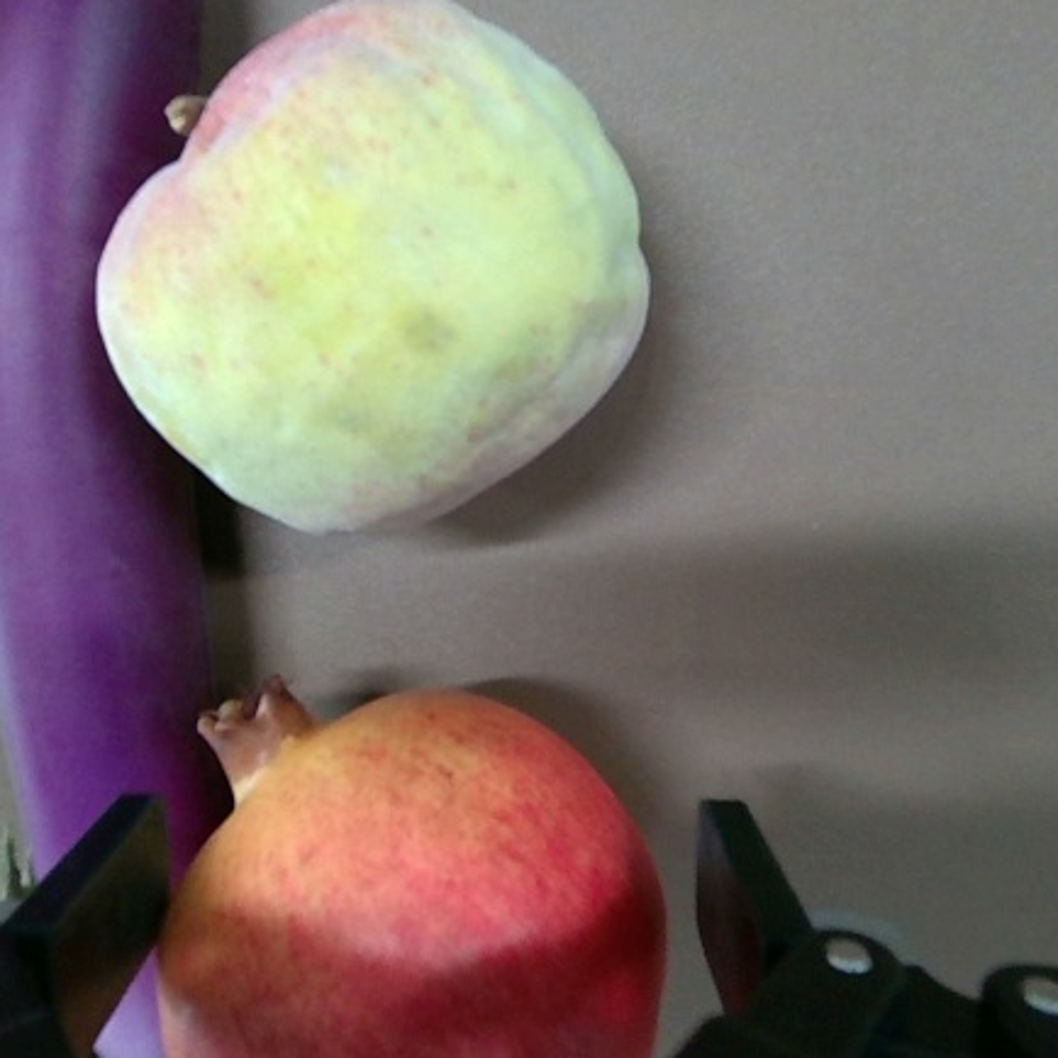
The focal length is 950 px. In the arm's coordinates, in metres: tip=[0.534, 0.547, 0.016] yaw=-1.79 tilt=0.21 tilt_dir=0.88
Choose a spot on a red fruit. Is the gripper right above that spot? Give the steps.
Red fruit: at (427, 881)
Where the gripper would land: (441, 824)
Offset right in the image: about 0.009 m
Offset up in the image: about 0.010 m, after correcting for the viewing angle (in raw pixels, the point is below the landing spot)
Image right, in the arm's axes = (cos(yaw), sin(yaw)) = (cos(-1.79), sin(-1.79)) = (-0.217, -0.976)
Image up, in the arm's axes = (-sin(yaw), cos(yaw)) = (0.976, -0.217)
Move = offset right * image right + offset up * image up = 0.009 * (-0.217, -0.976) + 0.010 * (0.976, -0.217) = (0.008, -0.011) m
Goal = tip + move = (0.534, 0.547) + (0.008, -0.011) = (0.542, 0.536) m
Length of the move = sqrt(0.008^2 + (-0.011)^2) = 0.014 m
Lined up (within 0.02 m)? 0.014 < 0.02, so yes
